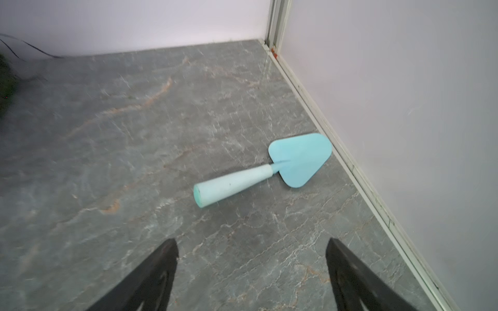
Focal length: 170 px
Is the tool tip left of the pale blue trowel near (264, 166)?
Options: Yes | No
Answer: Yes
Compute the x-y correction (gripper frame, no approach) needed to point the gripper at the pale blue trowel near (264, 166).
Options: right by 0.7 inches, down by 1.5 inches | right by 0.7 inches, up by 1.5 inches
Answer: right by 0.7 inches, down by 1.5 inches
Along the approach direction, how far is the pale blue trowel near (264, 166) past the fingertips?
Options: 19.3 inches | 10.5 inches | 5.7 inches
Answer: 5.7 inches
